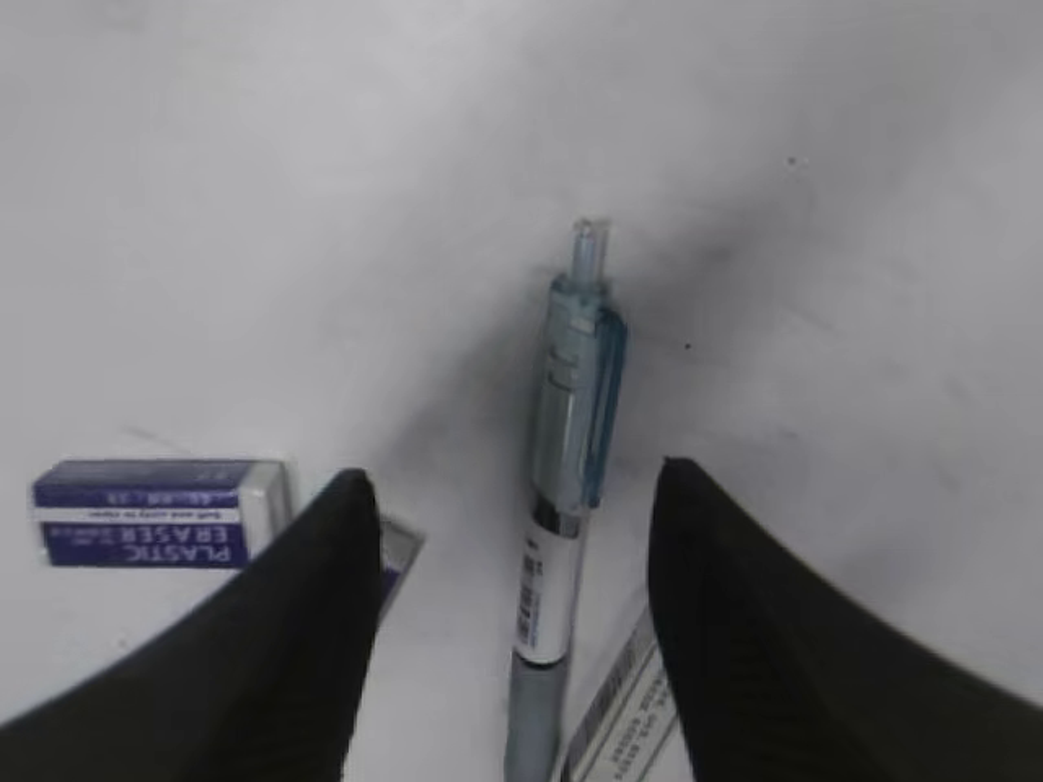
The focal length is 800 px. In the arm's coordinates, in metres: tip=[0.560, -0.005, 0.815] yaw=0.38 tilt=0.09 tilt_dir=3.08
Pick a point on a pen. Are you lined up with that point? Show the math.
Pen: pixel (563, 424)
Going straight down, the gripper lands at: (529, 424)
Gap right in the image ≈ 0.006 m
Gap up in the image ≈ 0.001 m
Image right, in the arm's axes = (cos(yaw), sin(yaw)) = (cos(0.38), sin(0.38)) = (0.929, 0.371)
Image up, in the arm's axes = (-sin(yaw), cos(yaw)) = (-0.371, 0.929)
Move = gap right × image right + gap up × image up = 0.006 × (0.929, 0.371) + 0.001 × (-0.371, 0.929) = (0.005, 0.003) m
Target = tip + move = (0.560, -0.005) + (0.005, 0.003) = (0.565, -0.002) m
Distance to move = √(0.005² + 0.003²) = 0.006 m
Lined up (within 0.02 m)? 0.006 < 0.02, so yes
